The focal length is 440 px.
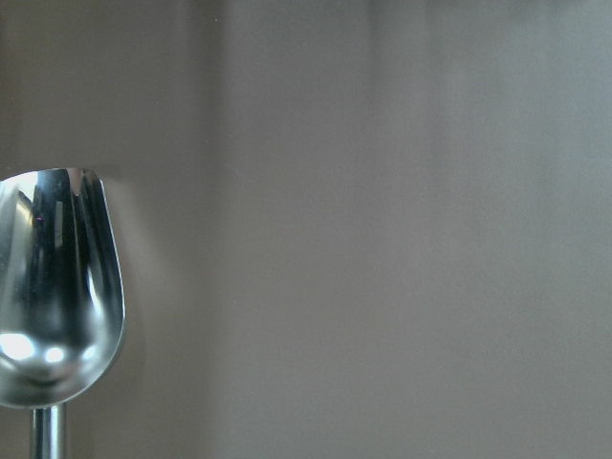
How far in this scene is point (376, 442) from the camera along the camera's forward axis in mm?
306

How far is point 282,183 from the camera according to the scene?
30.3 centimetres

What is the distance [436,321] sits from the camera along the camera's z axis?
0.308 m

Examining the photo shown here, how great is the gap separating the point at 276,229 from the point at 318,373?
0.103m

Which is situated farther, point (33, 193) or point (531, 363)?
point (531, 363)

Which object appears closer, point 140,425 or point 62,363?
point 62,363

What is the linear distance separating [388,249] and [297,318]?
0.079m

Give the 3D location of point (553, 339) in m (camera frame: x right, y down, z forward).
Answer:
(0.174, 0.079, 0.312)

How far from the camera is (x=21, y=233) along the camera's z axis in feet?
0.891

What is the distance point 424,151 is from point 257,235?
5.08 inches

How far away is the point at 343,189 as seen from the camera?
0.305 m

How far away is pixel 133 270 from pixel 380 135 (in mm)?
192

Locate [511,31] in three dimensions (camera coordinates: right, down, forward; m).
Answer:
(0.143, -0.138, 0.310)

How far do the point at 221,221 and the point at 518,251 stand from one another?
0.208 metres

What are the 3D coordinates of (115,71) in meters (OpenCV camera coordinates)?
(-0.129, -0.106, 0.298)

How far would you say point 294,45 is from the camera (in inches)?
11.93

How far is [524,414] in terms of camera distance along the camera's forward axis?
31.1 centimetres

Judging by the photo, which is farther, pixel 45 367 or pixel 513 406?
pixel 513 406

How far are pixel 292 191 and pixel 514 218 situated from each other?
0.516ft

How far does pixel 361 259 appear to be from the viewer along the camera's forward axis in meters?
0.305

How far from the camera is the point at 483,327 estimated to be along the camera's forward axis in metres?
0.309
